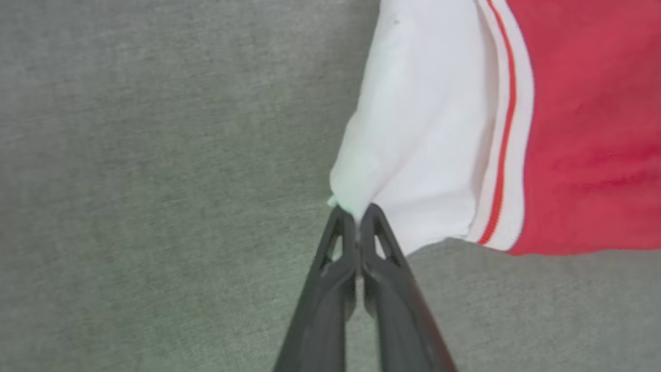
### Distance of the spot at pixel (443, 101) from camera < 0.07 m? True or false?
false

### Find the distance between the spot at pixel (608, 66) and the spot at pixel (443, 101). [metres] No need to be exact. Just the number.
0.11

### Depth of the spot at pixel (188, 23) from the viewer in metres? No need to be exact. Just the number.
0.16

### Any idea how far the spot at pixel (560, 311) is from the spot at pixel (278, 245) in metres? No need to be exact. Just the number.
0.16

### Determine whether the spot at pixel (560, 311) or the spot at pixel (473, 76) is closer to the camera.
spot at pixel (473, 76)

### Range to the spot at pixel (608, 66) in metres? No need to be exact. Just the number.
0.17

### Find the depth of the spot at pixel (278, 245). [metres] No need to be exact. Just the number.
0.17

